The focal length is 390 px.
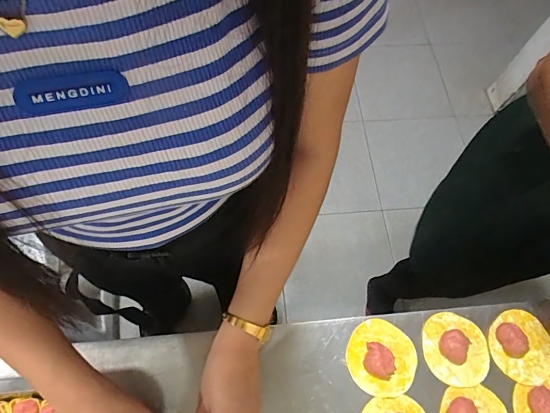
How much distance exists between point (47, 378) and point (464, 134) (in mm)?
1837

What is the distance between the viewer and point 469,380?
0.47 m

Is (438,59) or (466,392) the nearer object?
(466,392)

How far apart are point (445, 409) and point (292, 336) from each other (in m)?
0.19

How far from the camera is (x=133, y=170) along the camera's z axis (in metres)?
0.21

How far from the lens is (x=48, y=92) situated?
0.17 meters

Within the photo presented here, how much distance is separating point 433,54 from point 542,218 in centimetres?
133.1

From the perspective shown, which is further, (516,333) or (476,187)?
(476,187)

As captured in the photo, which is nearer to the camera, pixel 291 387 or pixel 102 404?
pixel 102 404

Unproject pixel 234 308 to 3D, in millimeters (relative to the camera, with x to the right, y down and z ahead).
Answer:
(-41, 105, 401)

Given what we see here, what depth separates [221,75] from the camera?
191 millimetres

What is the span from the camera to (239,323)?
397mm

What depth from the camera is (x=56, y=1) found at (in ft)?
0.52

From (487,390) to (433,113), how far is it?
1.30 metres

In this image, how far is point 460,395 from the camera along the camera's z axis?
1.499ft

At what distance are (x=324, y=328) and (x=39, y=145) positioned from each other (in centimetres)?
38.5

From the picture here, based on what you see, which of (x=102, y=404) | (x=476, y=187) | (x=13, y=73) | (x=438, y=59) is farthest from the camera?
(x=438, y=59)

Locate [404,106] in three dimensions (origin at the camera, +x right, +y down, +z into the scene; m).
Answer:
(0.528, -0.409, 1.592)

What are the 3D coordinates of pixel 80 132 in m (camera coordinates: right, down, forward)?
(-0.095, -0.036, 0.190)

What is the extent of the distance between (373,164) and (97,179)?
1377 millimetres

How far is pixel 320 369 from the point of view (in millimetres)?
464

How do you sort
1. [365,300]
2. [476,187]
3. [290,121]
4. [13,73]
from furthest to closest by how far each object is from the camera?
[365,300] > [476,187] > [290,121] > [13,73]

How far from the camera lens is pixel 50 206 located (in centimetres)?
21.0
